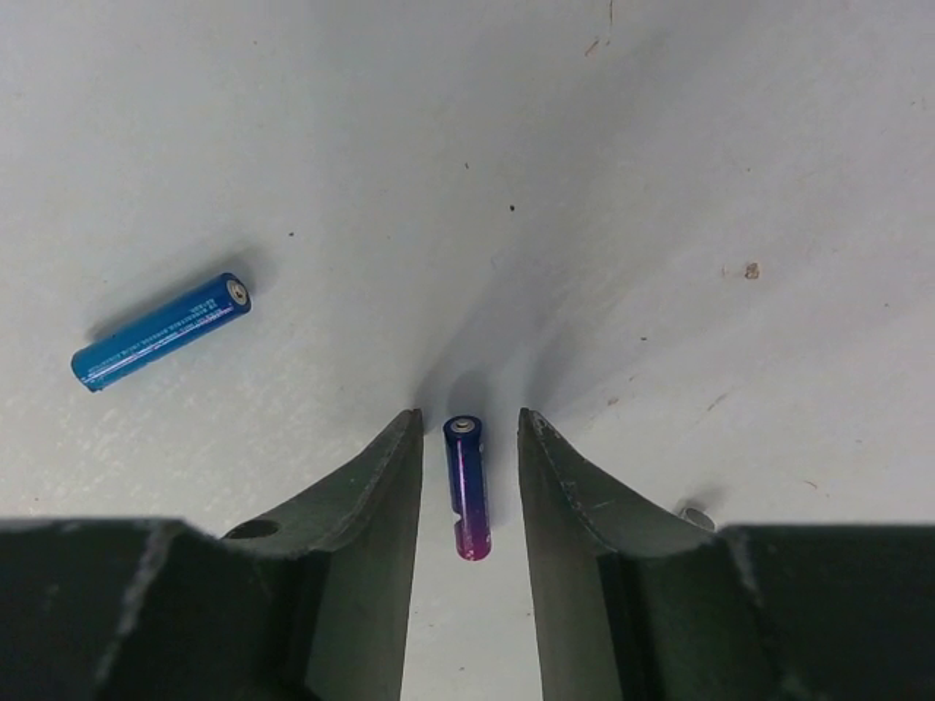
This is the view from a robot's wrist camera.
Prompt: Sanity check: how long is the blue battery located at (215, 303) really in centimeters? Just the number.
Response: 4.5

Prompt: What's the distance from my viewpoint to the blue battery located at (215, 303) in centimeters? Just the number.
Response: 13.0

